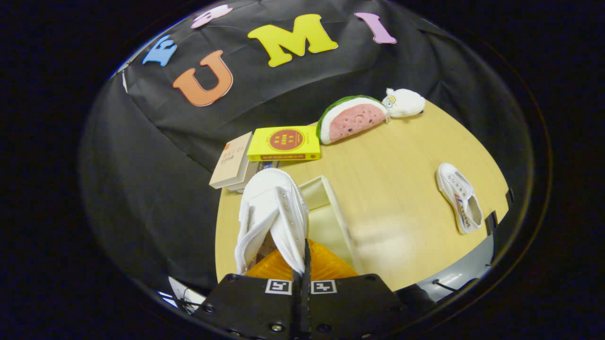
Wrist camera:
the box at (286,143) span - 0.26 meters
